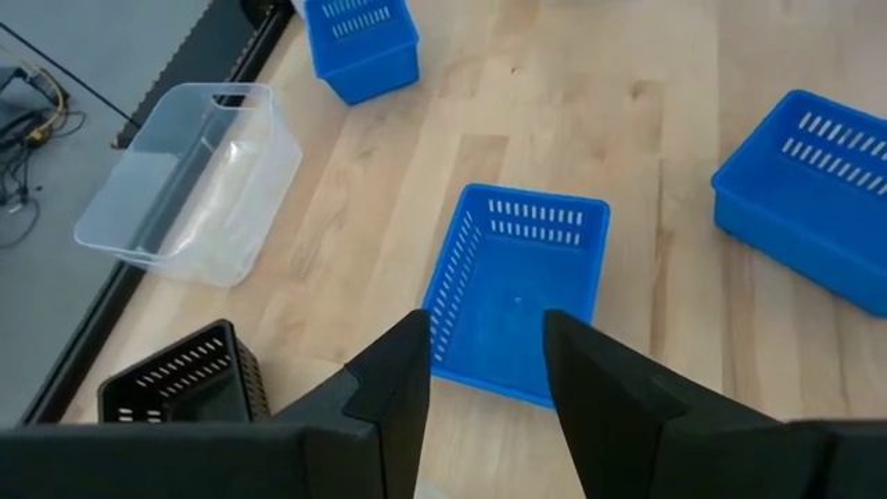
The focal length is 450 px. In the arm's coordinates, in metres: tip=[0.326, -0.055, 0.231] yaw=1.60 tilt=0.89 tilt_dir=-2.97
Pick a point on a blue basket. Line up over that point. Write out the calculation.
Blue basket: at (520, 283)
Where the gripper would land: (522, 450)
Offset right in the picture ≈ 0.010 m
Offset up in the picture ≈ 0.126 m
Picture right, in the arm's axes = (cos(yaw), sin(yaw)) = (cos(1.60), sin(1.60)) = (-0.029, 1.000)
Picture up, in the arm's axes = (-sin(yaw), cos(yaw)) = (-1.000, -0.029)
Move = offset right × picture right + offset up × picture up = 0.010 × (-0.029, 1.000) + 0.126 × (-1.000, -0.029) = (-0.126, 0.006) m
Target = tip + move = (0.326, -0.055) + (-0.126, 0.006) = (0.200, -0.049) m
Length of the move = √((-0.126)² + 0.006²) = 0.126 m
Lined up before the move (within 0.02 m)? 0.126 ≥ 0.02, so no
